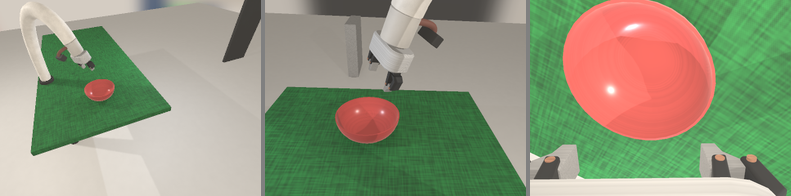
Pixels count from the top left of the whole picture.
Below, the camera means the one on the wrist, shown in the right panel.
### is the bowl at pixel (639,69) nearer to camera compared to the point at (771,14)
no

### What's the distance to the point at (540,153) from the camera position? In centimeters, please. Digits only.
43.3

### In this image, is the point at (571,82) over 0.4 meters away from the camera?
no

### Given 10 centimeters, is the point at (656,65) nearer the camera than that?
no

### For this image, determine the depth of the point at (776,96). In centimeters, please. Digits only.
27.6

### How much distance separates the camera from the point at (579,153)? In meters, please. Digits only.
0.411

